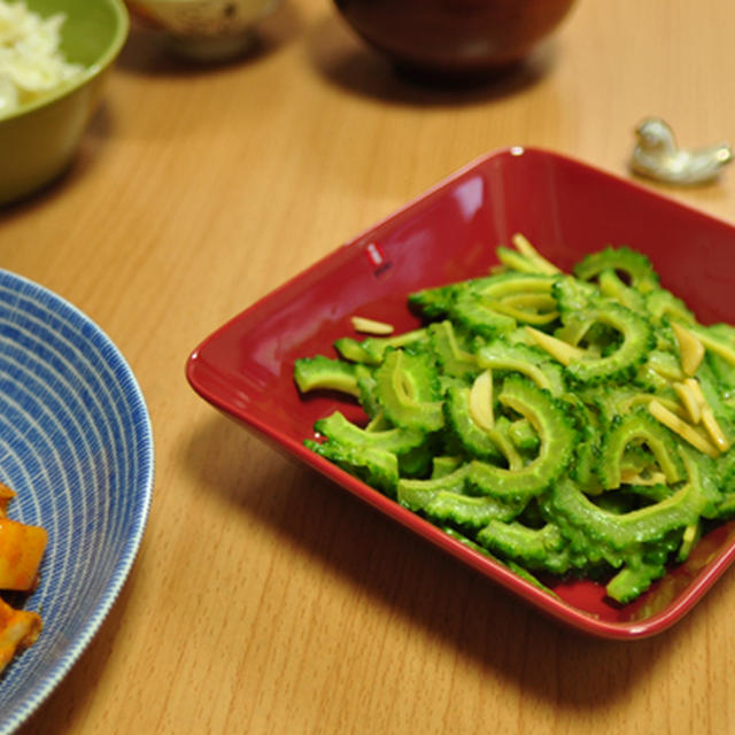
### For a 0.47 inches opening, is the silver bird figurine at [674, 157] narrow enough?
Nope

